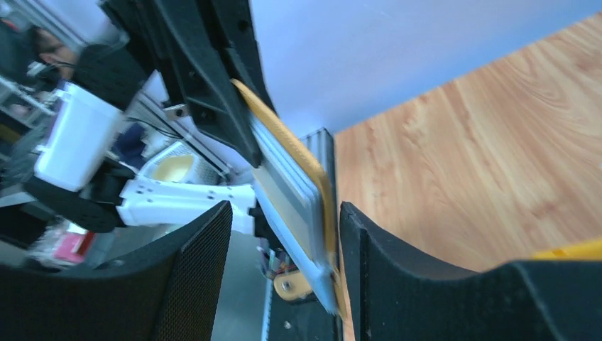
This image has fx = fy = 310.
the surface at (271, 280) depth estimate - 21 inches
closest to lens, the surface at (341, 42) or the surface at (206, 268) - the surface at (206, 268)
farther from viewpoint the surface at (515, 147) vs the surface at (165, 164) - the surface at (165, 164)
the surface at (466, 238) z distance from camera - 16 inches
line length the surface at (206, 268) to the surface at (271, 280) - 18 inches
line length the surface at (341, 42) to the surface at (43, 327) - 25 inches
